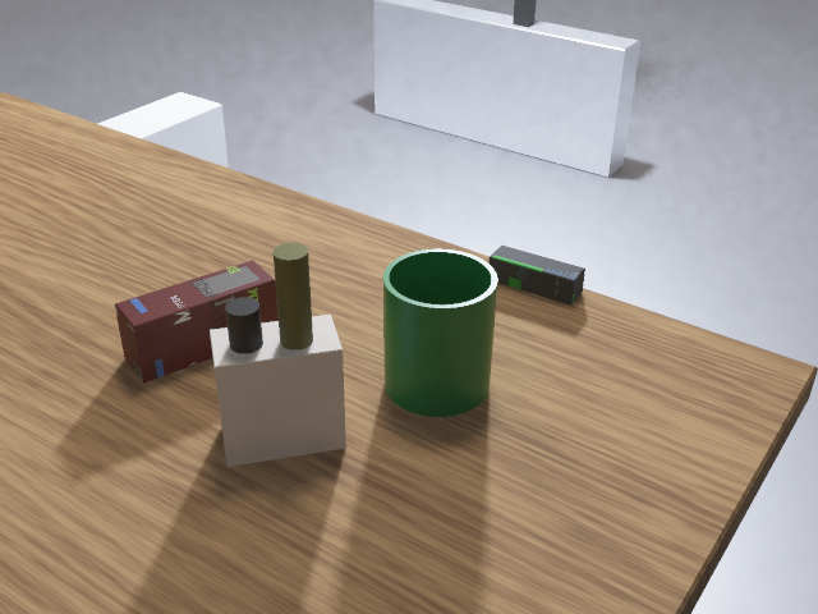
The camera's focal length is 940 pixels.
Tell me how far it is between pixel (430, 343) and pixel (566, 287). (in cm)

17.4

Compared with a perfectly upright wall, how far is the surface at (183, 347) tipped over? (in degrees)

0

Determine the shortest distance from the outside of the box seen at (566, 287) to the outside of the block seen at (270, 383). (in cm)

19.2

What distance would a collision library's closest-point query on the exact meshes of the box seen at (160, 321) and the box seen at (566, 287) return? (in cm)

16.9

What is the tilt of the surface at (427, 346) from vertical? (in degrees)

0

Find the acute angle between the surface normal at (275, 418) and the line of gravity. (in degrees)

90

